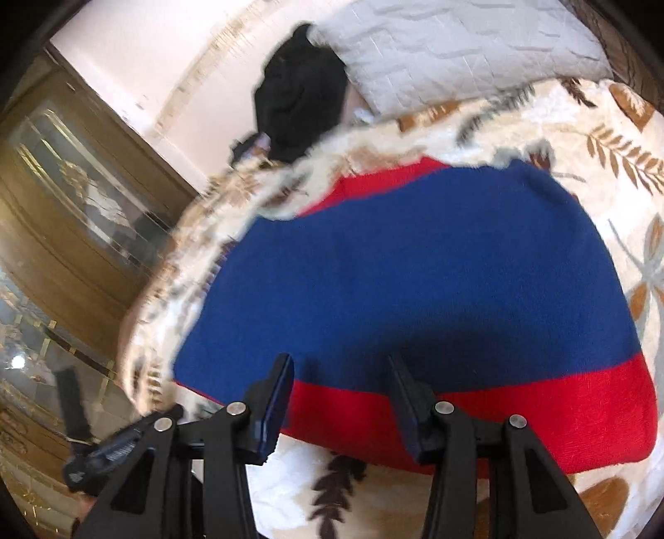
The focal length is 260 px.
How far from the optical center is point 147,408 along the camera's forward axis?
0.322 m

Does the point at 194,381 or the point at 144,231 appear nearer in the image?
the point at 194,381

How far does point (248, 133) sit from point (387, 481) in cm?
123.8

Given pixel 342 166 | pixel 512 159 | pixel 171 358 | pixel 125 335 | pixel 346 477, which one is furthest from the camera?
pixel 125 335

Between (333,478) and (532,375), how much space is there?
5.02 inches

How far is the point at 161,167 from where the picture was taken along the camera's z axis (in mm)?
1021

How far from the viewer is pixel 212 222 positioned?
0.619 meters

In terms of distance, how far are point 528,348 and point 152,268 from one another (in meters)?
1.388

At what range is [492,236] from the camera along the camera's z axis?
0.141 m

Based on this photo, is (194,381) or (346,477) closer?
(346,477)

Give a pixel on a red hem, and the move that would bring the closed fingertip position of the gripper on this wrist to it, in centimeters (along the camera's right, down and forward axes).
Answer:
(499,416), offset (7.3, 2.0, -4.0)

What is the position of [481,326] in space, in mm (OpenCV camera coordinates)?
(74, 17, 116)

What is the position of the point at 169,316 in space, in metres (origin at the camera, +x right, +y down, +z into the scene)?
(-0.334, 0.047, 0.431)

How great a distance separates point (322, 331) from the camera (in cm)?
16.4

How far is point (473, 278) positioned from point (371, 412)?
0.093m

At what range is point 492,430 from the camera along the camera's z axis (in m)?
0.066

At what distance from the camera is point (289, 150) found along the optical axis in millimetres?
540

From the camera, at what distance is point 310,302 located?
0.611 feet
